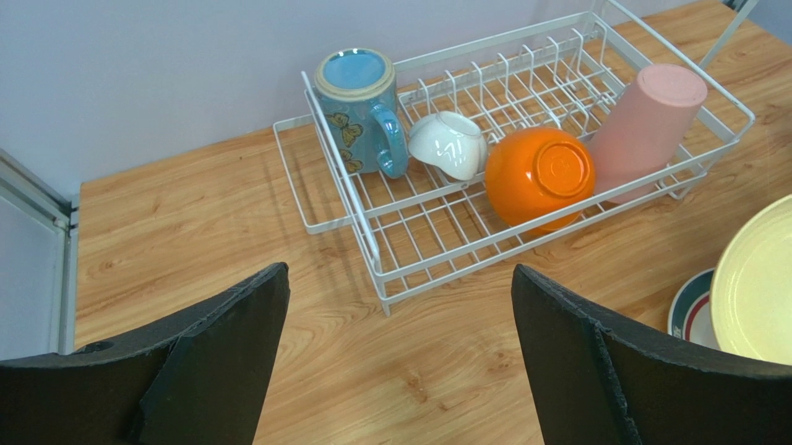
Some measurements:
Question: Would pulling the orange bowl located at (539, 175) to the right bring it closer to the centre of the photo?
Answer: no

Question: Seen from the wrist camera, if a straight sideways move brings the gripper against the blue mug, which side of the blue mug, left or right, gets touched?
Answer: right

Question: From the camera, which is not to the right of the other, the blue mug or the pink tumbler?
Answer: the blue mug

